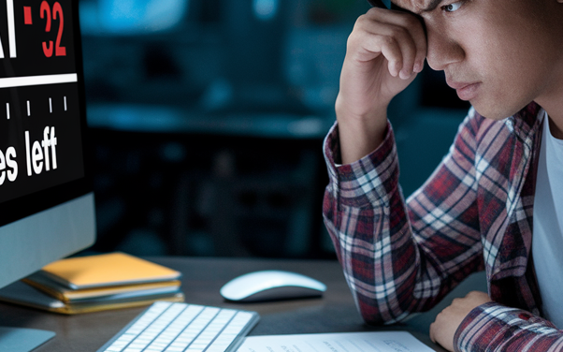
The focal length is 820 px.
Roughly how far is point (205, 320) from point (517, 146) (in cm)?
49

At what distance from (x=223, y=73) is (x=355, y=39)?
20.4ft

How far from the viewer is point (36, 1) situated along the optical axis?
3.65 feet

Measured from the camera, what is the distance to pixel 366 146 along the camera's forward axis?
46.2 inches

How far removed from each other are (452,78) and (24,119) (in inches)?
21.6

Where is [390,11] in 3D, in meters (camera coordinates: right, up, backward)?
(0.14, 0.22, -1.08)

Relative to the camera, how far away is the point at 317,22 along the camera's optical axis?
7.21 m

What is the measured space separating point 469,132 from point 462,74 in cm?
29

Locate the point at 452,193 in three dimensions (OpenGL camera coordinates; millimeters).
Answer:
(262, -26, -1254)

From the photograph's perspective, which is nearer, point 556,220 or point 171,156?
point 556,220

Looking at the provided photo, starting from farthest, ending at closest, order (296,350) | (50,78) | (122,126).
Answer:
(122,126) > (50,78) > (296,350)

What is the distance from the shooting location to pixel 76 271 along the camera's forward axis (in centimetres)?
120

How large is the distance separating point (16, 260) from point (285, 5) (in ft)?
20.3

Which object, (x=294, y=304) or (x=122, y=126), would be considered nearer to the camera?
(x=294, y=304)

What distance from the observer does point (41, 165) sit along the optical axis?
3.62 feet

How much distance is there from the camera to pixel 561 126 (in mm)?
1111

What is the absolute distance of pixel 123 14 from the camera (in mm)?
7038

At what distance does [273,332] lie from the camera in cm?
104

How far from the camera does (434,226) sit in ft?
4.09

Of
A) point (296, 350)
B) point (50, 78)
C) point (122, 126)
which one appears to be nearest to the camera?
point (296, 350)

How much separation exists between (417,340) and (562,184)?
0.30 m

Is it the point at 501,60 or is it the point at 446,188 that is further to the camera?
the point at 446,188

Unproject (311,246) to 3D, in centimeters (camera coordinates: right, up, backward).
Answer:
(13, -29, -342)
